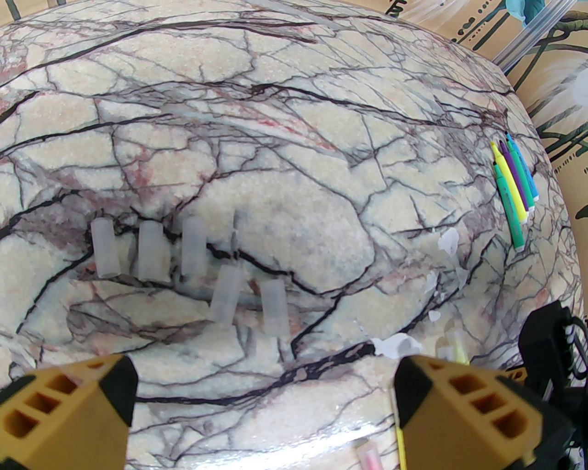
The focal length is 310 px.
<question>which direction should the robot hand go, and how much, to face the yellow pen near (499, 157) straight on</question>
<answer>Right 33.6 centimetres and up 2.1 centimetres.</answer>
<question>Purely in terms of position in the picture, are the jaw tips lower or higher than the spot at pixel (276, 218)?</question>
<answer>Lower.</answer>
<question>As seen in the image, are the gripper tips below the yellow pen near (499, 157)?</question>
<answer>Yes.</answer>
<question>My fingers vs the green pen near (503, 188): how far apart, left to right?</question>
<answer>Right 31.7 centimetres.</answer>
